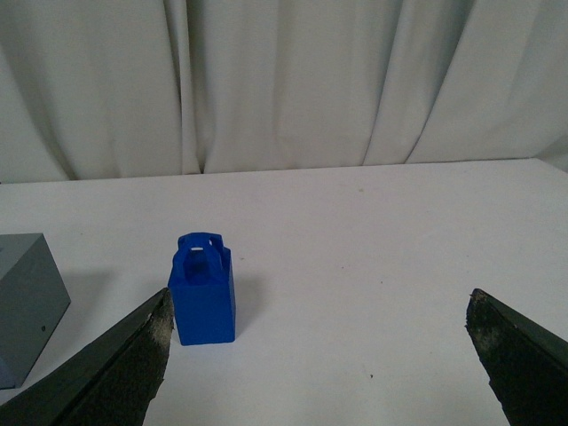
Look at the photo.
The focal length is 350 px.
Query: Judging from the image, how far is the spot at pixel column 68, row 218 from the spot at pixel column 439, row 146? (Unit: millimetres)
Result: Looks like 609 mm.
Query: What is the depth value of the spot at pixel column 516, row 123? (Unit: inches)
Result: It's roughly 24.3 in from the lens.
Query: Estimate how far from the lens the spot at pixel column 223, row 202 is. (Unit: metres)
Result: About 0.525 m from the camera.
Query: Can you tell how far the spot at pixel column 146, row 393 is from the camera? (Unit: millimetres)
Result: Approximately 84 mm.
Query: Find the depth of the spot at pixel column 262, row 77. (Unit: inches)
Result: The depth is 20.2 in.
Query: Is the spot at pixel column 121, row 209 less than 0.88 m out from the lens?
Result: yep
